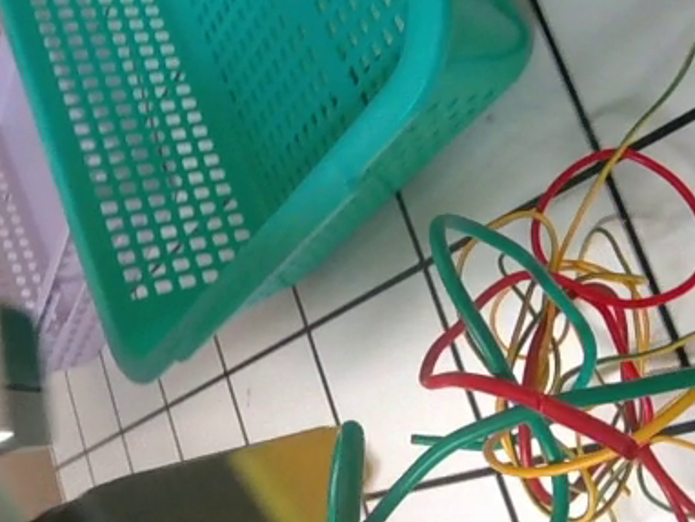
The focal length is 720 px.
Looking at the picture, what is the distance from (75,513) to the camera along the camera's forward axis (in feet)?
0.50

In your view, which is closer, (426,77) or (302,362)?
(426,77)

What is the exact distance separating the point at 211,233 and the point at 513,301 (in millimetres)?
185

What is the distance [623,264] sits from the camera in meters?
0.27

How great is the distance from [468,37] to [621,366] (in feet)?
0.43

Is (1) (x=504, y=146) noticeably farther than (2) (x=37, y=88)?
No

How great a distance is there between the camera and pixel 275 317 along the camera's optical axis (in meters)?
0.44

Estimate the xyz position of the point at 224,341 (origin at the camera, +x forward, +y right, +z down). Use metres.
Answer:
(0.482, -0.083, 0.054)

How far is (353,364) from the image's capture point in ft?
1.27

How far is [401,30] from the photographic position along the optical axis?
33.8 centimetres

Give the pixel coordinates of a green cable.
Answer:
[342, 493]

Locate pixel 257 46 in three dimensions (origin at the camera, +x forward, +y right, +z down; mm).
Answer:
(419, -52, -122)

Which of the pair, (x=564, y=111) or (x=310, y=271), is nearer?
(x=564, y=111)

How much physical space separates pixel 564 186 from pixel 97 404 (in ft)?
1.71

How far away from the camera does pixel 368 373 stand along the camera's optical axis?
37.9 cm

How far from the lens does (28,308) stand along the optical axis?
660mm

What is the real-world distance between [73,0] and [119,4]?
0.091ft

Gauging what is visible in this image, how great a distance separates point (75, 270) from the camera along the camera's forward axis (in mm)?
506
